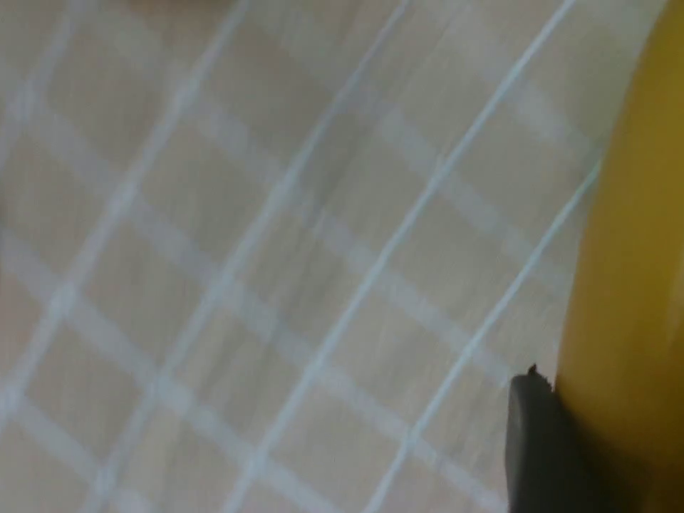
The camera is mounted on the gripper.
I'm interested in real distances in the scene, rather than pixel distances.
> What is the Euclidean distance between pixel 79,455 and pixel 369,433?
Somewhere around 4.2 inches.
> What's the length of the vector from pixel 479,114 to pixel 338,273?
Around 2.9 inches.
> Quick one: depth of pixel 243,129?
About 9.1 inches from the camera.
